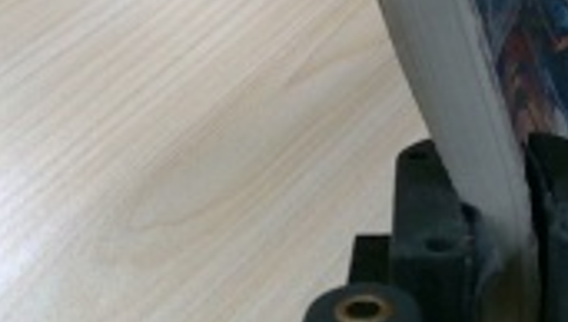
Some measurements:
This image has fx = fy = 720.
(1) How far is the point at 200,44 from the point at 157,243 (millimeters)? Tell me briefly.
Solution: Around 94 mm, point to point.
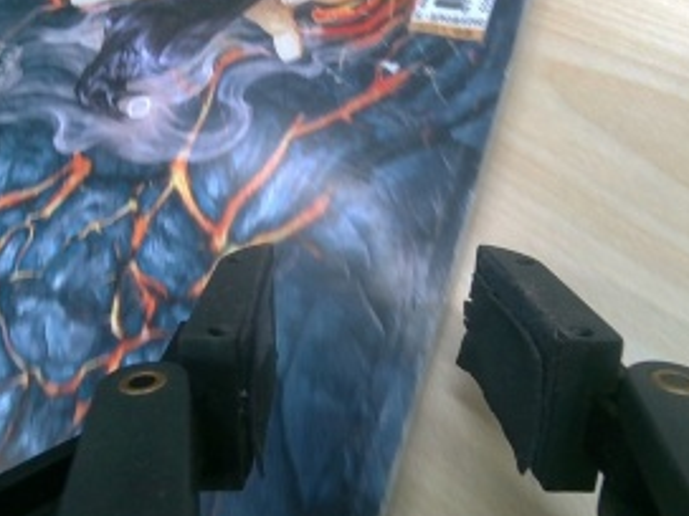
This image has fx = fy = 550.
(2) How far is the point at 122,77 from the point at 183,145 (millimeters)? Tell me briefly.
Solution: Around 35 mm, point to point.
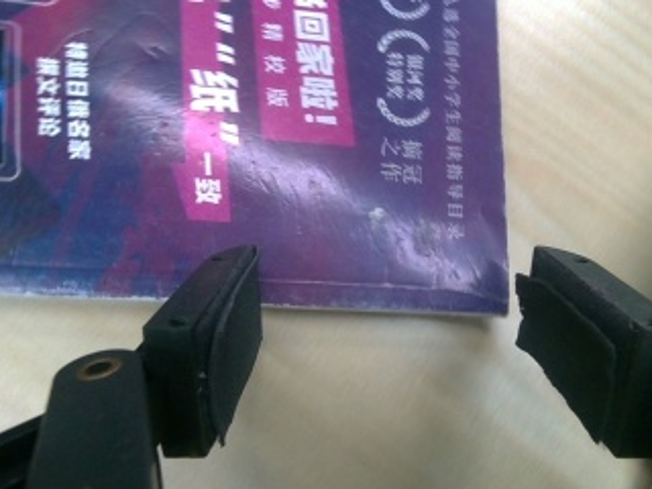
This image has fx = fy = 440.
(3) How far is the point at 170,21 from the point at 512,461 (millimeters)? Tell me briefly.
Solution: Around 147 mm, point to point.
